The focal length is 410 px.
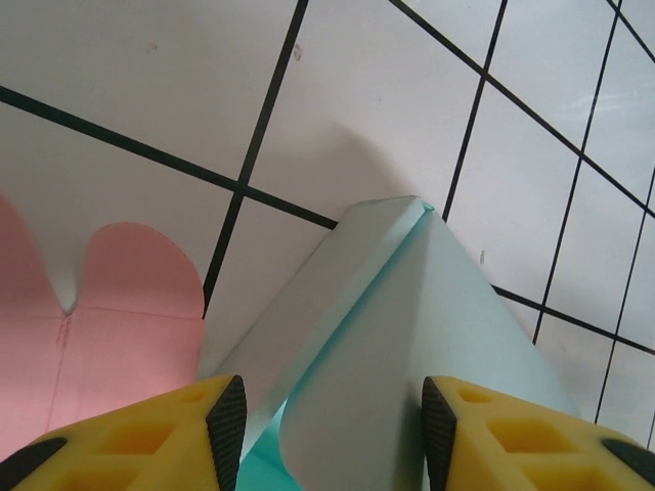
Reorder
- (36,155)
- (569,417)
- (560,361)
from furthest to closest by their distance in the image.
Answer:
1. (560,361)
2. (36,155)
3. (569,417)

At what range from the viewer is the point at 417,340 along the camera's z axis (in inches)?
4.06

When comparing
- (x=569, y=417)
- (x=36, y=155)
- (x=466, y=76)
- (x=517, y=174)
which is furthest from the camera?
(x=517, y=174)

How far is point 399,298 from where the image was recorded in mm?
114

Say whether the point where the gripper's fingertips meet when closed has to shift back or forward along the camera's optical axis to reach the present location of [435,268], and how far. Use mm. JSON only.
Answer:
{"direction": "forward", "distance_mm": 30}

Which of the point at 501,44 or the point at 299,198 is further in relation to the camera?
the point at 501,44

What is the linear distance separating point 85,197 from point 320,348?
0.273 ft

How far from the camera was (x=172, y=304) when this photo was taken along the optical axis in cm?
13.5

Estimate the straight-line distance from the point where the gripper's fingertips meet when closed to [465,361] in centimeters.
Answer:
4.5

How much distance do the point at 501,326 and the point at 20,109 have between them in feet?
0.55

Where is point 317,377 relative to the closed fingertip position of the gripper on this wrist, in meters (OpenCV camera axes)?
(-0.004, 0.001, 0.016)

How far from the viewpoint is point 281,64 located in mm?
148

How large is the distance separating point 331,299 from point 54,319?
82mm

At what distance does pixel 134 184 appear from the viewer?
0.13 m

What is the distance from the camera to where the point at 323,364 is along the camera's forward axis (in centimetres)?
11.2

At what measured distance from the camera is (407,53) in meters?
0.18

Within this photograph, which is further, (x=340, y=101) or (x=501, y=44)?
(x=501, y=44)

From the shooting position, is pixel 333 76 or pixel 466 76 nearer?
pixel 333 76

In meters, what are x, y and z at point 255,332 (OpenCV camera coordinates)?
(-0.025, 0.031, 0.146)

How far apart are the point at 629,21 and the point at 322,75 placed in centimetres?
24.8

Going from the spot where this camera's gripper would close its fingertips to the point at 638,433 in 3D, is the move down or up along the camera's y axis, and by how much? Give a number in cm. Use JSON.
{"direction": "down", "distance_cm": 11.7}

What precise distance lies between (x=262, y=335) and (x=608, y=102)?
0.27m

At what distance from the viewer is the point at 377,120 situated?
6.76 inches

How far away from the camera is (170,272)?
133mm

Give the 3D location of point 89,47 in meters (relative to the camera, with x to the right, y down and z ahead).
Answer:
(-0.069, -0.059, 0.118)

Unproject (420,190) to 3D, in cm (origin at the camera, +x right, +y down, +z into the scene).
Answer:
(4.4, -2.6, 18.7)

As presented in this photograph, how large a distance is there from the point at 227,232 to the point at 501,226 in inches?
5.94
